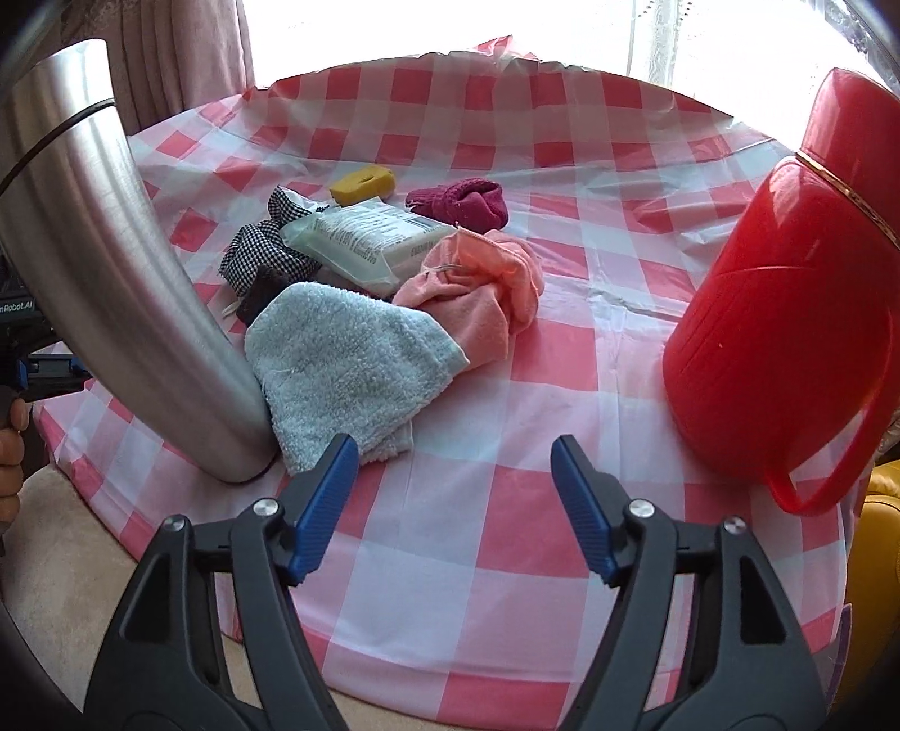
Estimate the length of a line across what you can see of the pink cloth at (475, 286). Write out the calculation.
True span ≈ 7.6 cm
Edge pixels: (433, 248), (522, 329)
Span in pixels = sqrt((522 - 433)^2 + (329 - 248)^2) = 120 px
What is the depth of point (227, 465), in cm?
14.5
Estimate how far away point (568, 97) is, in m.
0.36
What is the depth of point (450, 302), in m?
0.20
